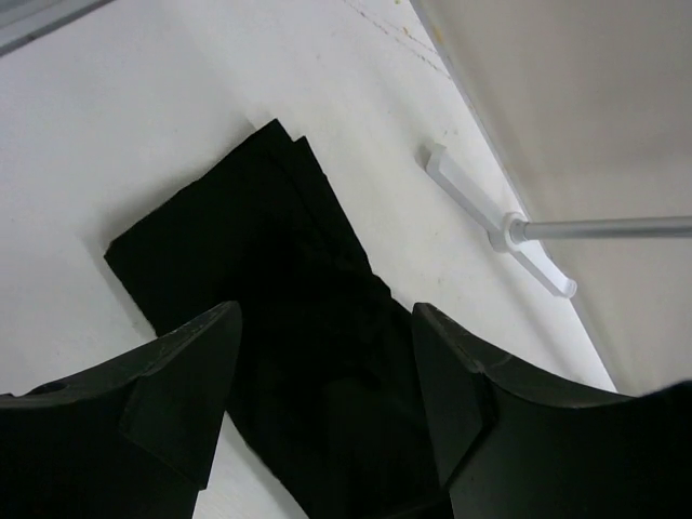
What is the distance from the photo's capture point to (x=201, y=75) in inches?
14.50

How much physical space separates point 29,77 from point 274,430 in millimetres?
328

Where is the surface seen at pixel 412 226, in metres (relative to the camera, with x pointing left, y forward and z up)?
(-0.077, 0.510, 0.047)

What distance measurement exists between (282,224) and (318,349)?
12.0 centimetres

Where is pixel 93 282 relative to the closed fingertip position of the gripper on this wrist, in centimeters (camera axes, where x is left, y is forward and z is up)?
(18.7, 16.7, 0.3)

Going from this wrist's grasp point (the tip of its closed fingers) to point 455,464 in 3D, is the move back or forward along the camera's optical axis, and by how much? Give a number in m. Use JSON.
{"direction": "back", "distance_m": 0.051}

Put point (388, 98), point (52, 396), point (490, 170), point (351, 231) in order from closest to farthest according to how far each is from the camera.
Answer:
1. point (52, 396)
2. point (351, 231)
3. point (388, 98)
4. point (490, 170)

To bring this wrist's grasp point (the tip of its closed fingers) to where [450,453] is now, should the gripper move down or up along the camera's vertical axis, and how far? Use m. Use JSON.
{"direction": "down", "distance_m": 0.030}

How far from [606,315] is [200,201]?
704 mm

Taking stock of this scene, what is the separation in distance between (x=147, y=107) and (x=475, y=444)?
36.0 centimetres

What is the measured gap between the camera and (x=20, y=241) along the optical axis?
292mm

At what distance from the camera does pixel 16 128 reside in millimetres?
293

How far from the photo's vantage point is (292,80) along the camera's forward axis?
42.1cm

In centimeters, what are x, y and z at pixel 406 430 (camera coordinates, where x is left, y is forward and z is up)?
(-6.0, 44.1, -17.3)

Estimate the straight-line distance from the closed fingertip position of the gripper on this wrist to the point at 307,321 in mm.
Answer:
244

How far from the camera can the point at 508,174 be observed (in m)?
0.633

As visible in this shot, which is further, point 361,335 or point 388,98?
point 388,98

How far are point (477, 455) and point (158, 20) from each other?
40.4 cm

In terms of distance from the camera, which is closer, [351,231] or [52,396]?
[52,396]

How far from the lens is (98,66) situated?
12.71 inches

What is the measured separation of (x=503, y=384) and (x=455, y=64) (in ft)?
1.916

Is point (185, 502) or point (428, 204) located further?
point (428, 204)

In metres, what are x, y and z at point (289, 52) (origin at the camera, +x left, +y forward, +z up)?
(0.059, 0.420, 0.213)

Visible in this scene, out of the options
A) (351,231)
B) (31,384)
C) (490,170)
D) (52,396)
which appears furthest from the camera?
(490,170)

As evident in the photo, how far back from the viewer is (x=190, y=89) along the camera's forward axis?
36.2 centimetres

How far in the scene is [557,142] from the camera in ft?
1.876

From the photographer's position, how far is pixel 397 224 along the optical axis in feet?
1.627
